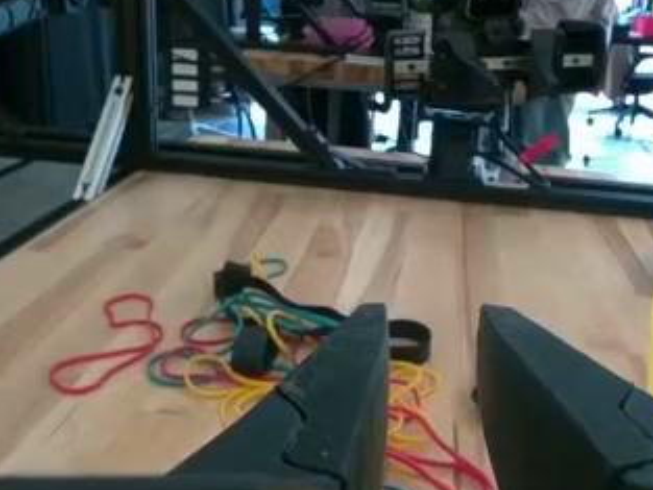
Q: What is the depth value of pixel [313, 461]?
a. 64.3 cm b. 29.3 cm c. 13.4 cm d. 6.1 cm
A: d. 6.1 cm
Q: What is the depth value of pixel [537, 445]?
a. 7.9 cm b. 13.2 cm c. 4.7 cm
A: a. 7.9 cm
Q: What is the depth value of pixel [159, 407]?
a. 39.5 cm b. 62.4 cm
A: a. 39.5 cm
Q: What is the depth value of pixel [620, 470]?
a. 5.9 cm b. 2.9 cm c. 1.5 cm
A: a. 5.9 cm
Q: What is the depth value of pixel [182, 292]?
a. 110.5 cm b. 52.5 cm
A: b. 52.5 cm
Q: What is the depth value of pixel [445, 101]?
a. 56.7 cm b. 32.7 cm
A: a. 56.7 cm
